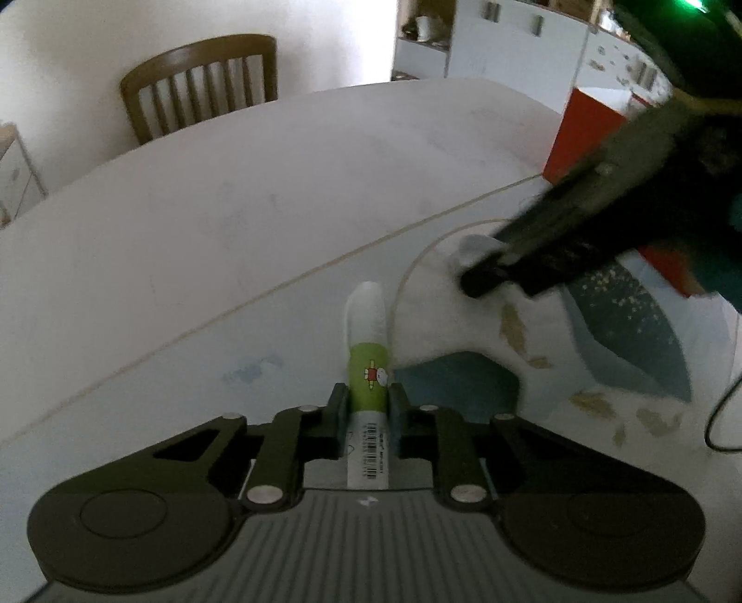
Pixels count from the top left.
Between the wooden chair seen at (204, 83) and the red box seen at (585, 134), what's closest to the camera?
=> The red box.
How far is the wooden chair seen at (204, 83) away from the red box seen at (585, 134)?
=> 36.6 in.
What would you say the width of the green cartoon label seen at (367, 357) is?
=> 0.6 in.
